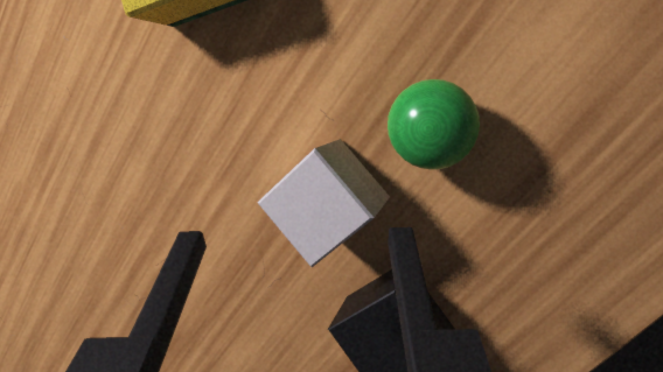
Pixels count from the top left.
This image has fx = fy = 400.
How far is the block at (323,201) from the end of the gripper fingers? Answer in millimeters.
=> 39 mm from the fingertips.
State the lateral offset of the ball at (433,124) with respect to the gripper tips. Answer in millimeters.
=> Just about 57 mm to the right.
Determine the axial distance between the fingertips and the block at (378,337). Answer in millimeters.
=> The block at (378,337) is 7 mm ahead.
Would the hand remain short of the ball at (433,124) following a 25 mm forward move along its axis? Write 1 for yes and 0 for no.
=> 1
how far forward along the tool axis is the surface at (393,75) relative to the finger tips
Answer in millimeters.
=> 90 mm forward.
